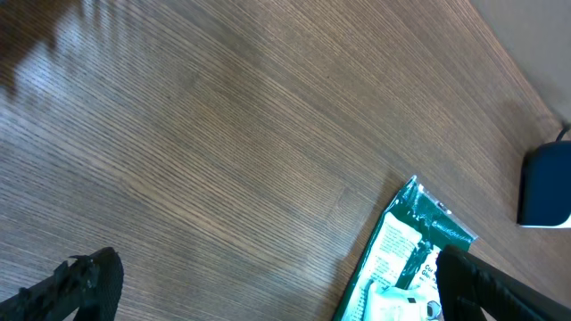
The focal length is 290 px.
1. Between the surface at (554, 249) and the surface at (551, 23), how far is it?
A) 475 millimeters
B) 220 millimeters
C) 700 millimeters
D) 323 millimeters
D
2. What is the depth value of the surface at (551, 23)?
A) 745 millimeters
B) 356 millimeters
B
3. How far from the camera would you say the surface at (159, 87) is?
A) 212 millimeters
B) 424 millimeters
A
4. Is the surface at (466, 34) nearer to the camera than the surface at (311, 291), or the other way round?
A) the surface at (311, 291)
B) the surface at (466, 34)
A
5. Camera distance of the surface at (406, 83)?
A) 638 millimeters
B) 308 millimeters
B
